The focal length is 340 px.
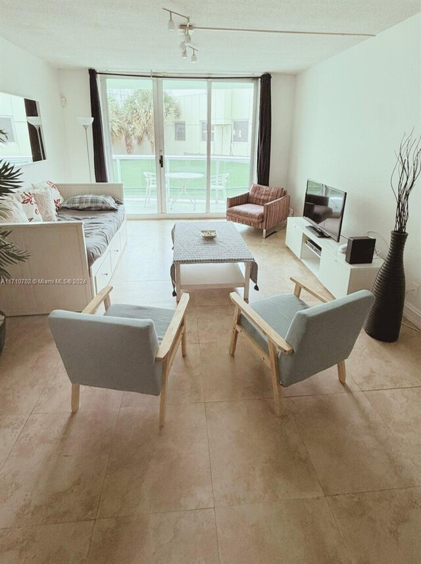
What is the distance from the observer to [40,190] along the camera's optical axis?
3887mm

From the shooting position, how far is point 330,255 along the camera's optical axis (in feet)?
11.2

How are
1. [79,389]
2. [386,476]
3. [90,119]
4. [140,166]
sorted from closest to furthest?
[386,476], [79,389], [90,119], [140,166]

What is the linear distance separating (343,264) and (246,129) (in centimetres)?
391

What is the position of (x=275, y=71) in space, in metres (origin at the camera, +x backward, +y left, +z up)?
(-5.49, -1.04, 3.37)

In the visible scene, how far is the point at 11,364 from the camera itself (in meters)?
2.39

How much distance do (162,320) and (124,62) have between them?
4207 millimetres

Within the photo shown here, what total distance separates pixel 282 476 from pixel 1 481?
131cm

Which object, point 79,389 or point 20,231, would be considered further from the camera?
point 20,231

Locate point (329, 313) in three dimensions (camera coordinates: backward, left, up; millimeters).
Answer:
(-1649, -571, -154)

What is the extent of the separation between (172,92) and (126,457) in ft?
18.5

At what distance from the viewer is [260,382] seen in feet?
7.34

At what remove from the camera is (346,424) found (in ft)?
6.31

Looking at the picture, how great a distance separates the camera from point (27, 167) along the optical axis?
4.06 m

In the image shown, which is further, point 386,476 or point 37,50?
point 37,50

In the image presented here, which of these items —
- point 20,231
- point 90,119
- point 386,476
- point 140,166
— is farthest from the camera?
point 140,166

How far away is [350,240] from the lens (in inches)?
121

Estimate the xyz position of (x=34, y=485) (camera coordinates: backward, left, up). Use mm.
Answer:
(-1575, 809, -936)

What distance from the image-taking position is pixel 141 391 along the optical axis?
5.88ft

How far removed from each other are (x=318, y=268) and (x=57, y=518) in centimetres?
335

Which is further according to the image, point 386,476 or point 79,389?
point 79,389

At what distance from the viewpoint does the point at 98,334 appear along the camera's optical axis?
1.56m

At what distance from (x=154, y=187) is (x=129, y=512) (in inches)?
215
